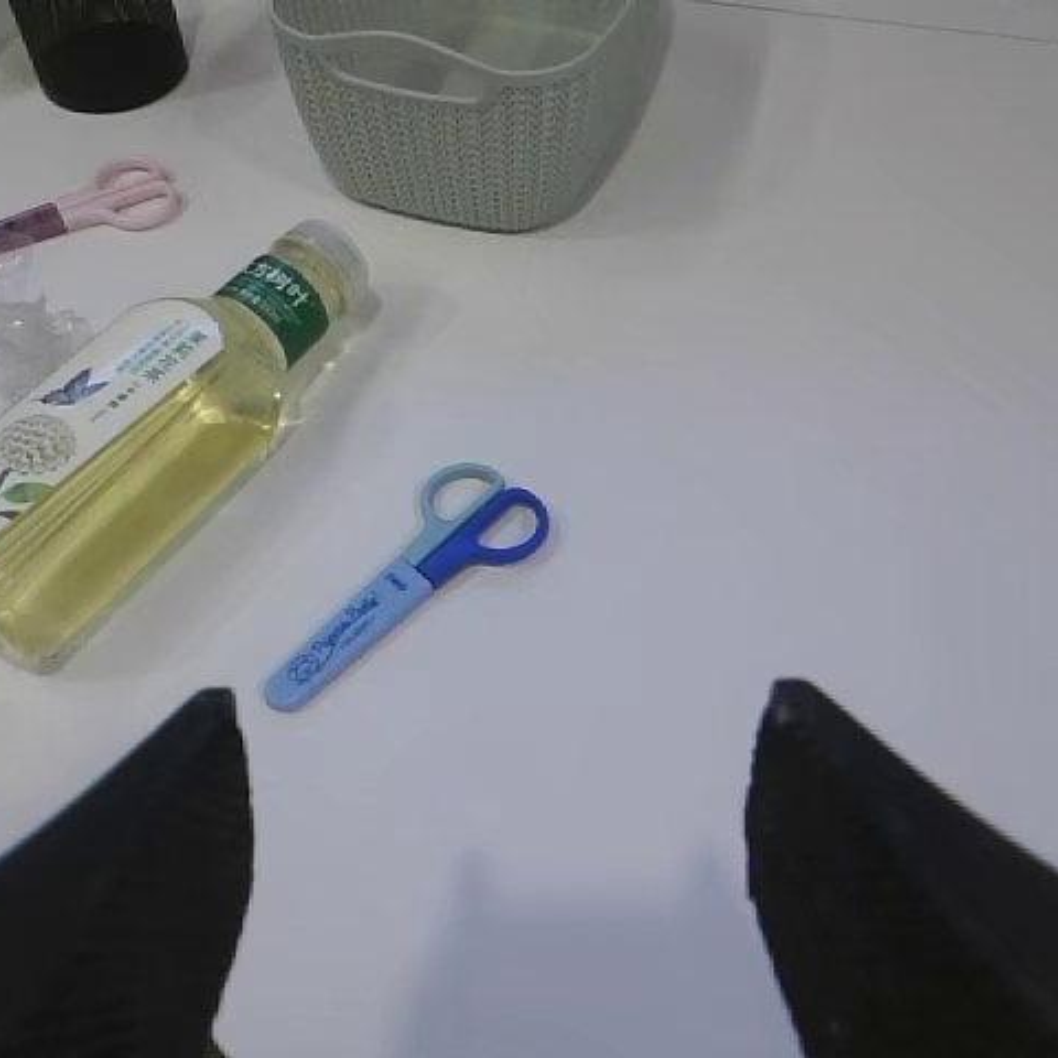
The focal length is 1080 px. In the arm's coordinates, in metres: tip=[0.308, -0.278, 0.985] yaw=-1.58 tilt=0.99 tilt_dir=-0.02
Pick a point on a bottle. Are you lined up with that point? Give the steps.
Bottle: pixel (128, 472)
Where the gripper would land if it went straight down: (476, 1000)
Error right in the picture ≈ -0.118 m
Error up in the picture ≈ 0.163 m
Picture right, in the arm's axes = (cos(yaw), sin(yaw)) = (cos(-1.58), sin(-1.58)) = (-0.009, -1.000)
Picture up, in the arm's axes = (-sin(yaw), cos(yaw)) = (1.000, -0.009)
Move = error right × picture right + error up × picture up = -0.118 × (-0.009, -1.000) + 0.163 × (1.000, -0.009) = (0.164, 0.117) m
Target = tip + move = (0.308, -0.278) + (0.164, 0.117) = (0.472, -0.161) m
Length of the move = √(0.164² + 0.117²) = 0.201 m
Lined up (within 0.02 m)? 0.201 ≥ 0.02, so no
